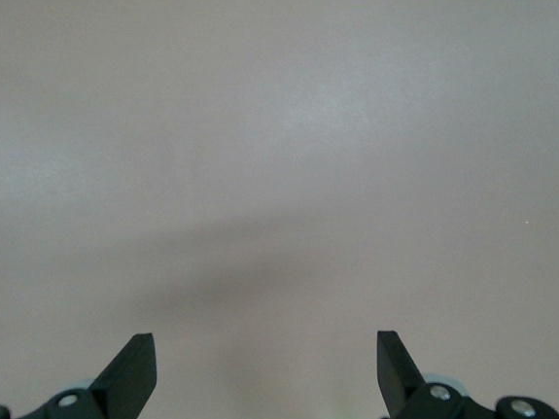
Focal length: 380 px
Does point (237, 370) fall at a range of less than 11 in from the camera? Nope.
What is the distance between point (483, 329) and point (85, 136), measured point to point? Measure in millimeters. 771 mm.
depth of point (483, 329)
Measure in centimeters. 65.8 cm.
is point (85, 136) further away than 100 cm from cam Nope.
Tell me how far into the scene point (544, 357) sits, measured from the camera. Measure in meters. 0.661 m.
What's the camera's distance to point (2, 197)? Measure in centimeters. 66.3 cm.
